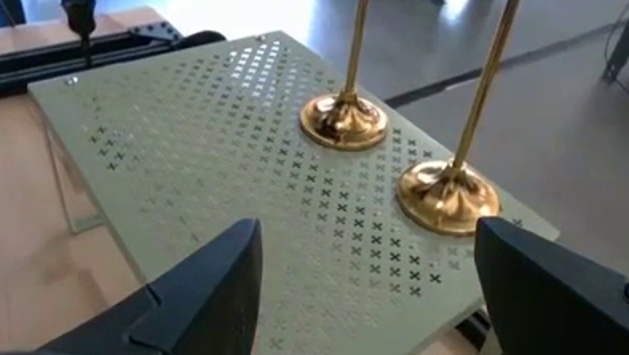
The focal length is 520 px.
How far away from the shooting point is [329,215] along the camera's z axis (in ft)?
1.049

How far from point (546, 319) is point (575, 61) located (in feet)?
10.294

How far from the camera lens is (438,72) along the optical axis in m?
2.562

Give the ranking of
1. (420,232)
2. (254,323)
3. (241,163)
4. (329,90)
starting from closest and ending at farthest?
(254,323) < (420,232) < (241,163) < (329,90)

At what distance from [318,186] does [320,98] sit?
0.317ft

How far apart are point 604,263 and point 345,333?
5.657ft

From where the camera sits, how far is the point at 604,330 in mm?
65

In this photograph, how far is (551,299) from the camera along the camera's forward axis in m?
0.077

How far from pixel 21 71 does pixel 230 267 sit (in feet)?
2.222

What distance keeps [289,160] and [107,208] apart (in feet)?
0.388

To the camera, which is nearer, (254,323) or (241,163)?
(254,323)

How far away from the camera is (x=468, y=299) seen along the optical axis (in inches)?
11.05

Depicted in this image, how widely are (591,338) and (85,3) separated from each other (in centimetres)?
50.0

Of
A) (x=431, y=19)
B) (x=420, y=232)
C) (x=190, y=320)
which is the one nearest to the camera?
(x=190, y=320)

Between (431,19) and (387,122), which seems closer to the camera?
(387,122)

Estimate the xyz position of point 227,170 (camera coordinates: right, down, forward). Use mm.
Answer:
(-56, -5, 341)

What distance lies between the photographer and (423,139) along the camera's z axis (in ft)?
1.276

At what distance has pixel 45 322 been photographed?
0.412 metres

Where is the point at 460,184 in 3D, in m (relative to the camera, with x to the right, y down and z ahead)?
(0.093, 0.004, 0.327)

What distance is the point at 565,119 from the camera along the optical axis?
7.686 feet

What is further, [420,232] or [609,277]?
[420,232]

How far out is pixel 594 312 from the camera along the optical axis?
0.219ft

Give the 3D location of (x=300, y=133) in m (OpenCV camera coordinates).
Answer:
(-0.010, -0.032, 0.379)
